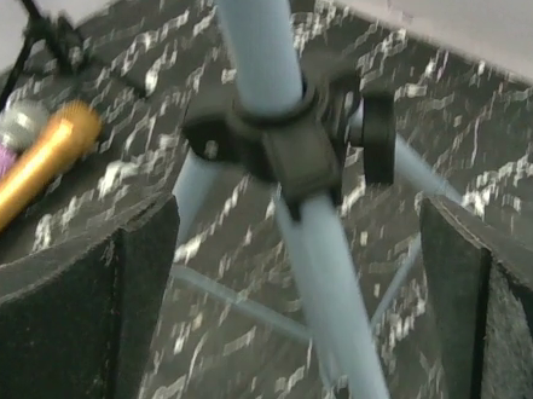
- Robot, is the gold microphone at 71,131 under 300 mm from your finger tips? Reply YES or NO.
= NO
